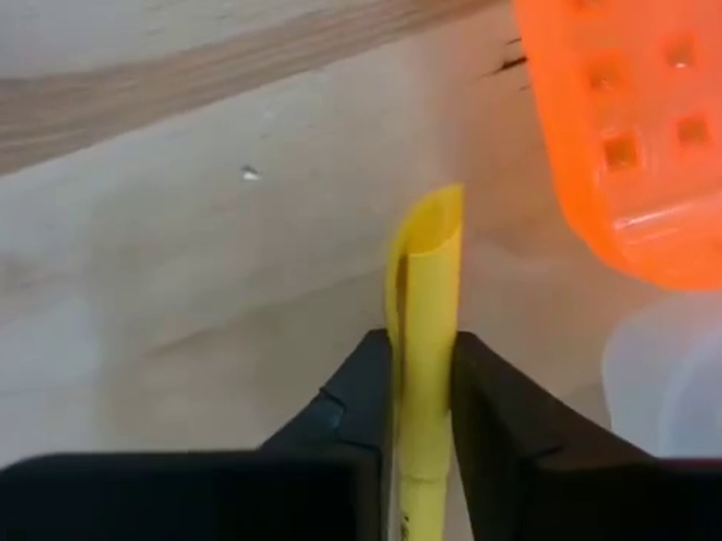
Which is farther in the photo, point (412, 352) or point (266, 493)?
point (412, 352)

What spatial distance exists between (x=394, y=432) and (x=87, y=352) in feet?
0.199

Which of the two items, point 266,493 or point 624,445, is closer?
point 266,493

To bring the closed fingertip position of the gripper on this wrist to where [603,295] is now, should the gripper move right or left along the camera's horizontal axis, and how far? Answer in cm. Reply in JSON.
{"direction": "right", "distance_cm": 3.2}

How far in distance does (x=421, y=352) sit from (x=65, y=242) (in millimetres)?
68

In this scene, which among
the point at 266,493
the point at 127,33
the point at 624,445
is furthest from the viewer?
the point at 127,33

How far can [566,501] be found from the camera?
50mm

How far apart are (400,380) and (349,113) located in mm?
52

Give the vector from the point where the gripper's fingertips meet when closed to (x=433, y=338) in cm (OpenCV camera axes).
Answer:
(-0.1, -0.7, -1.5)

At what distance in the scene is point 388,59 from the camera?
0.085 metres

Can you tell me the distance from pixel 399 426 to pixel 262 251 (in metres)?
0.043

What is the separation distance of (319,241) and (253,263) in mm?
13

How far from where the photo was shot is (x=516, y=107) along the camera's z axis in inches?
3.41

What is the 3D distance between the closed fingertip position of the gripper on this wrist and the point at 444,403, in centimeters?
1.3

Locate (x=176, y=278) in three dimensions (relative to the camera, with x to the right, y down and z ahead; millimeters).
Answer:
(-33, 2, 90)

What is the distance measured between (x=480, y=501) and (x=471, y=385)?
0.75 inches

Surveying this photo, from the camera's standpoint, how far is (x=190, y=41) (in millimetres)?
83

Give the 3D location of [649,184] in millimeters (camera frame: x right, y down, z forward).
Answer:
(53, -16, 88)

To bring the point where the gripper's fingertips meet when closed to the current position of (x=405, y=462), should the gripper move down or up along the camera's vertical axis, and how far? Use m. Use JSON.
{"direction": "down", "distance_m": 0.020}

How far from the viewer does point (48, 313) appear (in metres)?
0.090

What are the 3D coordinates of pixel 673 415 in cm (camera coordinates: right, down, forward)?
(6.3, 2.9, 9.5)

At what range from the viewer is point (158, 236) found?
8.9 cm

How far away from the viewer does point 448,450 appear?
100mm

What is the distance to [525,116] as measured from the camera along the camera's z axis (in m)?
0.087

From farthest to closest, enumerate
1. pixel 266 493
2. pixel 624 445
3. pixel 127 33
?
pixel 127 33 > pixel 624 445 > pixel 266 493

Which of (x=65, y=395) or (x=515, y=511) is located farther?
(x=65, y=395)

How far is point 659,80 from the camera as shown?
0.278 ft
